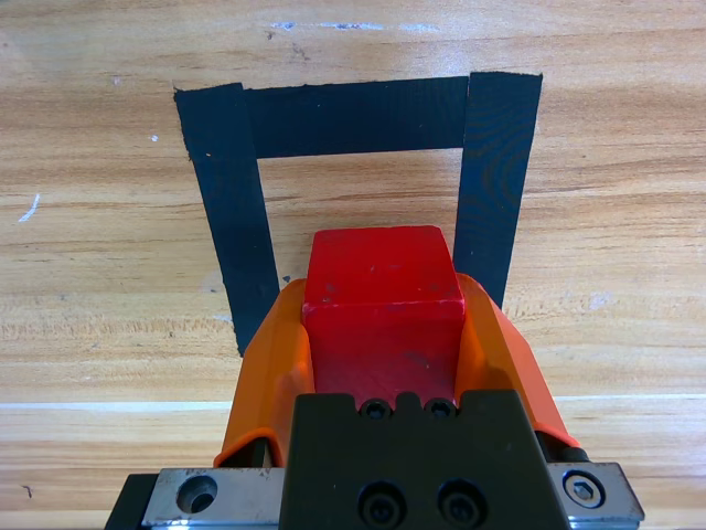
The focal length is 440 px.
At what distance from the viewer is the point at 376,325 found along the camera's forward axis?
0.11 meters

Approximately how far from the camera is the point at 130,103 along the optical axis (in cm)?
12.4

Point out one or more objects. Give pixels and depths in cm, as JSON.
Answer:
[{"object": "red cube", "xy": [383, 296], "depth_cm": 10.8}, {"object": "black tape rectangle", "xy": [226, 178], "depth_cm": 13.6}]

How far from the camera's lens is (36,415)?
0.663 feet

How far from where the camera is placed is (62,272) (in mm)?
157

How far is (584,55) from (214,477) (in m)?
0.13

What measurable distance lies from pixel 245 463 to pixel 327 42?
0.338ft

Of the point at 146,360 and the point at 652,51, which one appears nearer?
the point at 652,51

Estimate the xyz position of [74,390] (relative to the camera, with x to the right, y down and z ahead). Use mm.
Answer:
(-124, 54, 192)

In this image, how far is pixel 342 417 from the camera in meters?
0.07

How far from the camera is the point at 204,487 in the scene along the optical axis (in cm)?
7.4

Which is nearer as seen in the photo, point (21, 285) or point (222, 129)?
point (222, 129)

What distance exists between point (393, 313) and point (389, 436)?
0.134ft

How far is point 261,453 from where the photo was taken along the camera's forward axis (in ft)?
0.26

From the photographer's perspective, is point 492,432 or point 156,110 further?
point 156,110

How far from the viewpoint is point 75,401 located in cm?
19.6

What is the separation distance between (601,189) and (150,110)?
0.455 feet

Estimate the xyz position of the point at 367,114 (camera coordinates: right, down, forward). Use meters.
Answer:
(0.005, -0.044, 0.124)
